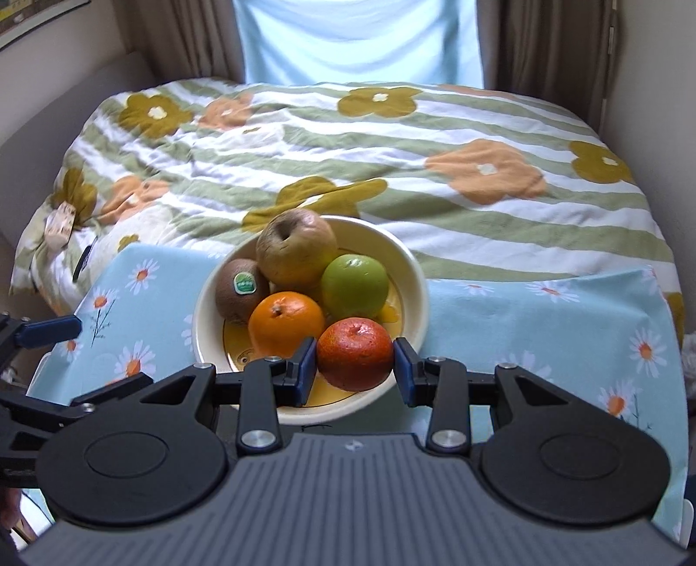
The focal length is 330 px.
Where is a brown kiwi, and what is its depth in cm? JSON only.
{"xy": [240, 285], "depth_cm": 26.2}
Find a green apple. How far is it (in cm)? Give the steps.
Pixel: (353, 281)
Opposite edges: (321, 287), (388, 284)
Apparent span = √((388 − 321)² + (287 − 284)²) = 67 px
Actual span ≈ 5.2 cm
Distance = focal length × actual span / apparent span = 330 × 5.2 / 67 = 25.6 cm
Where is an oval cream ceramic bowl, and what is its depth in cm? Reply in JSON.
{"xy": [359, 236], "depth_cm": 30.4}
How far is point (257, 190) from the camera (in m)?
0.738
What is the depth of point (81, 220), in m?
0.767
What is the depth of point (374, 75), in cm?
128.4
